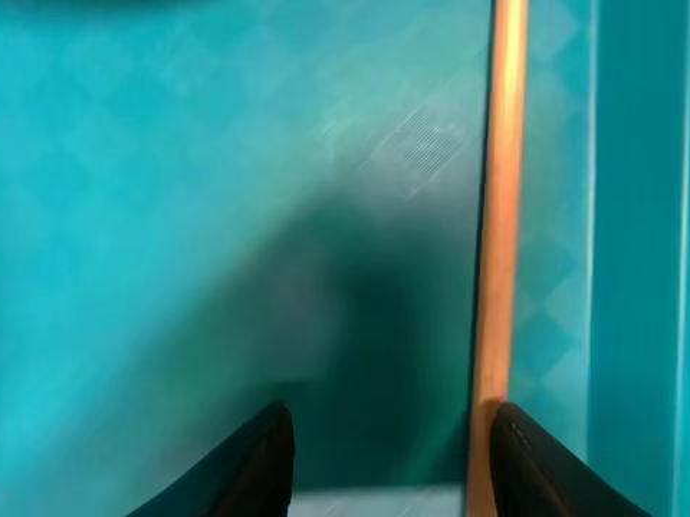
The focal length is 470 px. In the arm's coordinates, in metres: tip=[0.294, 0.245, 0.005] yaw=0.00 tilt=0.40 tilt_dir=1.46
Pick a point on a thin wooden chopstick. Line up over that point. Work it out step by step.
Thin wooden chopstick: at (511, 28)
Where the gripper would land: (387, 410)
Error right in the image ≈ 0.026 m
Error up in the image ≈ 0.085 m
Image right, in the arm's axes = (cos(yaw), sin(yaw)) = (cos(0.00), sin(0.00)) = (1.000, 0.000)
Image up, in the arm's axes = (-sin(yaw), cos(yaw)) = (0.000, 1.000)
Move = error right × image right + error up × image up = 0.026 × (1.000, 0.000) + 0.085 × (0.000, 1.000) = (0.026, 0.085) m
Goal = tip + move = (0.294, 0.245) + (0.026, 0.085) = (0.320, 0.330) m
Length of the move = √(0.026² + 0.085²) = 0.089 m
Lined up before moving (within 0.02 m)? 0.089 ≥ 0.02, so no
